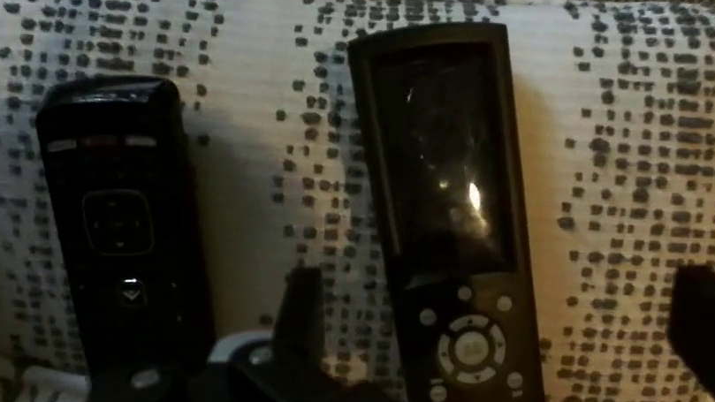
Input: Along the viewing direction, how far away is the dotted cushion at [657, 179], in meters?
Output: It's about 0.265 m away.
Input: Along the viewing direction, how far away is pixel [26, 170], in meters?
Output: It's about 0.271 m away.
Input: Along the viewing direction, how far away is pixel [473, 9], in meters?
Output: It's about 0.288 m away.
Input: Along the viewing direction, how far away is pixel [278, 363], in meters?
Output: It's about 0.112 m away.
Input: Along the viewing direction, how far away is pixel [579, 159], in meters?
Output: It's about 0.265 m away.
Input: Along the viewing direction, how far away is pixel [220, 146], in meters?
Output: It's about 0.265 m away.
